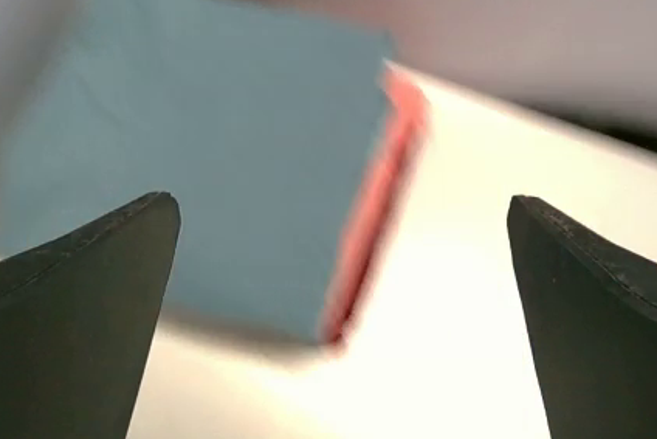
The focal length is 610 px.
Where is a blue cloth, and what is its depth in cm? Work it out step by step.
Location: (234, 104)
Edge pixels: (33, 99), (356, 192)
Span in pixels = √((356 − 33)² + (192 − 99)²) = 336 px
Actual span ≈ 24.4 cm
Depth = focal length × actual span / span in pixels = 610 × 24.4 / 336 = 44.3 cm
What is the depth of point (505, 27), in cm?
49.7
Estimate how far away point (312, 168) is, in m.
0.41
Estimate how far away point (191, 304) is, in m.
0.37
